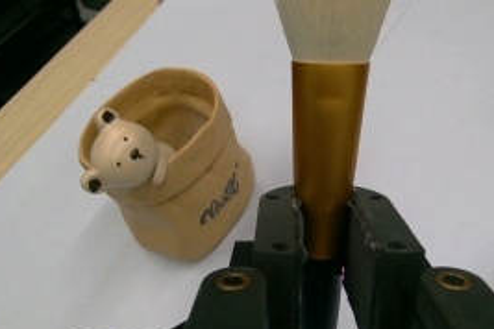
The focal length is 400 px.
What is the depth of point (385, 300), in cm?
7.7
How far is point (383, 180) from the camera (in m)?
0.25
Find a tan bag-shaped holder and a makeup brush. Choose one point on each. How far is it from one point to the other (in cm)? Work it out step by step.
Tan bag-shaped holder: pixel (180, 213), depth ≈ 20.5 cm
Makeup brush: pixel (330, 26), depth ≈ 7.1 cm
Gap across the image ≈ 7.1 cm
Depth gap = 20.5 - 7.1 = 13.4 cm
Total distance = √(gap across the image² + depth gap²) = √(7.1² + 13.4²) = 15.2 cm
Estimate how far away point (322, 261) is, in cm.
9.5
